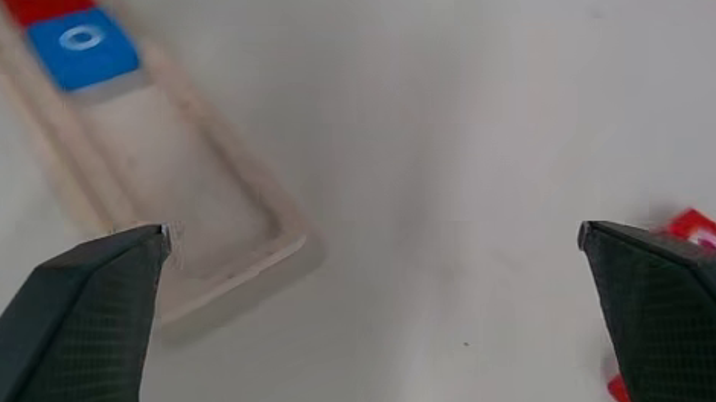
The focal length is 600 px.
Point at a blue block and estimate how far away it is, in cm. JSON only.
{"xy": [84, 51], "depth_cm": 24.2}
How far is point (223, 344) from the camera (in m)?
0.173
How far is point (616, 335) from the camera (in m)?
0.092
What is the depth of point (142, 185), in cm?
21.1
